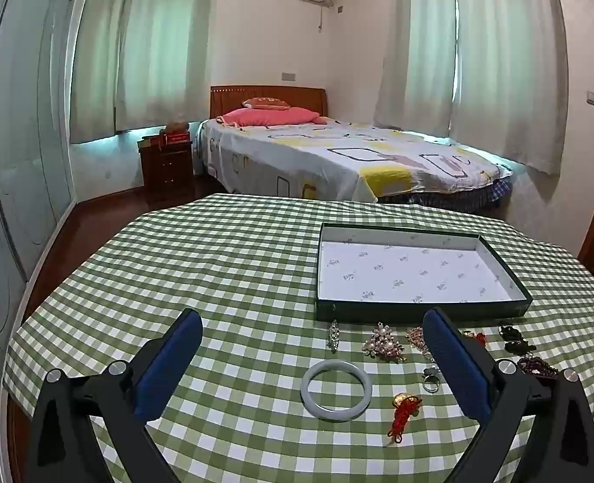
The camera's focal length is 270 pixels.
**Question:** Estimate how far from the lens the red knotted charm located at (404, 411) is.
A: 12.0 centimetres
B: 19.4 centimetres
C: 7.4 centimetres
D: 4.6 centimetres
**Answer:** B: 19.4 centimetres

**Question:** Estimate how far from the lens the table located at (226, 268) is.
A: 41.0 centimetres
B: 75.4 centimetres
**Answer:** A: 41.0 centimetres

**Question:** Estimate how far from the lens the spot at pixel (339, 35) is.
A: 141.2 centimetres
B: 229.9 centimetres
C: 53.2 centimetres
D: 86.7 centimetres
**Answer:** B: 229.9 centimetres

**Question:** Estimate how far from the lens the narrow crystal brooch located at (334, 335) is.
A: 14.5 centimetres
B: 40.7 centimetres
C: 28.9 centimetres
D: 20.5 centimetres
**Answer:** C: 28.9 centimetres

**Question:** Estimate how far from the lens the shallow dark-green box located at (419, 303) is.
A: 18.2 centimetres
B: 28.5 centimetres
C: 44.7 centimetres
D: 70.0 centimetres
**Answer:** B: 28.5 centimetres

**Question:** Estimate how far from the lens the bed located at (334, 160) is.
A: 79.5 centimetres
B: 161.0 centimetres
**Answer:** A: 79.5 centimetres

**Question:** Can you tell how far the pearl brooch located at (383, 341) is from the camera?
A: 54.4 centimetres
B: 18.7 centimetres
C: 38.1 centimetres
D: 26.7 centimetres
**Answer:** D: 26.7 centimetres

